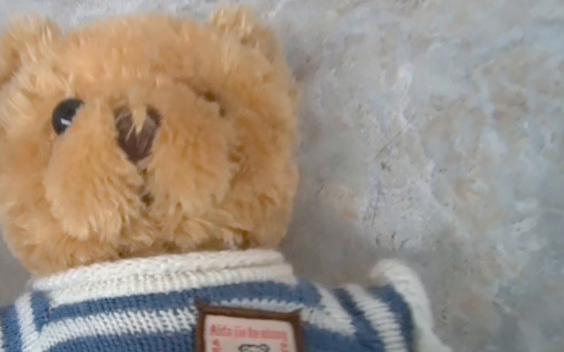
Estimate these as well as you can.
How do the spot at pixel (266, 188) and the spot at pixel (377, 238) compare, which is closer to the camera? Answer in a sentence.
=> The spot at pixel (266, 188) is closer to the camera.
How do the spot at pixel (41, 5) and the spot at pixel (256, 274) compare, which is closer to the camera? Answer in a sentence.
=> The spot at pixel (256, 274) is closer to the camera.
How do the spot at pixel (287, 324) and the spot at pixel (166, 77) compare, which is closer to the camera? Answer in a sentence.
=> The spot at pixel (287, 324) is closer to the camera.
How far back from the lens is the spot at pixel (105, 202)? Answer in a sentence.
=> The camera is 15.2 cm from the spot at pixel (105, 202).
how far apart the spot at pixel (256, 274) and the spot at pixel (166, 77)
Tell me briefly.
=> 7.6 cm
